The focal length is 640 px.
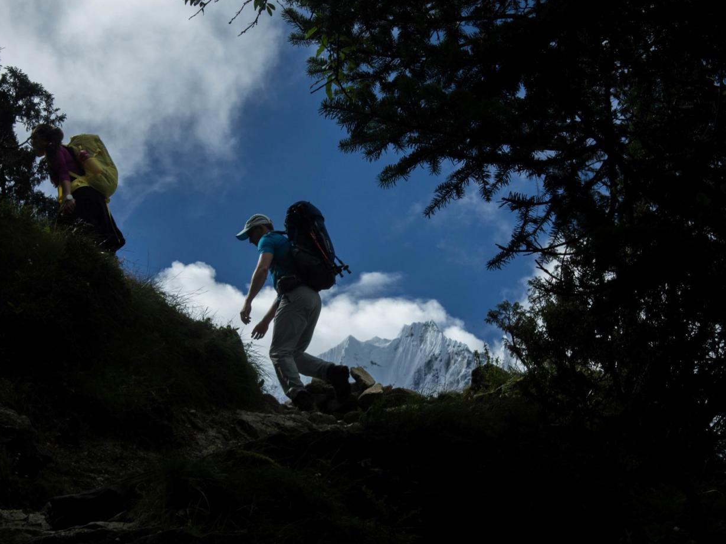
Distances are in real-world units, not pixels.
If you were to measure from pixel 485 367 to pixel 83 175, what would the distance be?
573 centimetres

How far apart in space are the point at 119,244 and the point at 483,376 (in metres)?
5.17

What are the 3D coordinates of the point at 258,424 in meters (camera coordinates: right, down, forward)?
(-0.99, 1.43, 6.05)

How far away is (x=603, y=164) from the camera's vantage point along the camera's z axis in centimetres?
376

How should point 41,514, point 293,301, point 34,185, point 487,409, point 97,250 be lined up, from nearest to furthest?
1. point 41,514
2. point 487,409
3. point 97,250
4. point 293,301
5. point 34,185

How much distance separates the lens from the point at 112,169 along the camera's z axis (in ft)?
28.6

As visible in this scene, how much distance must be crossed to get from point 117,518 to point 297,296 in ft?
17.3

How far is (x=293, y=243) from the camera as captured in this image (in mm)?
8291

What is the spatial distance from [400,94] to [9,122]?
16.6 meters

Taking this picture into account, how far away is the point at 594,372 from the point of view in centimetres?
403

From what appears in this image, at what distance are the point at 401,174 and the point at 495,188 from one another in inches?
23.1

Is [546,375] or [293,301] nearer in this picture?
[546,375]

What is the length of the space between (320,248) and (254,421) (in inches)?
111

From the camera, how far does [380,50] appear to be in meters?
4.20

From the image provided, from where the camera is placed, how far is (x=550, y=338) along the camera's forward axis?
13.0 ft

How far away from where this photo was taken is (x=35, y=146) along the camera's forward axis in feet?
26.6

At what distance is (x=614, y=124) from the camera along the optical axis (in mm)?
3839

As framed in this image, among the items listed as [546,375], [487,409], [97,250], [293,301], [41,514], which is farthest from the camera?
[293,301]

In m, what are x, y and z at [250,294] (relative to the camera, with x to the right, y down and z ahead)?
(-1.46, 0.29, 8.37)

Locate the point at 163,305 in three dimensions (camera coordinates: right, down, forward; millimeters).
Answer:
(-2227, 369, 7171)

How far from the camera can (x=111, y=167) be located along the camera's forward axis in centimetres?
873

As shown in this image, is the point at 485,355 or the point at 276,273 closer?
the point at 485,355

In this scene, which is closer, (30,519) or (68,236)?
(30,519)
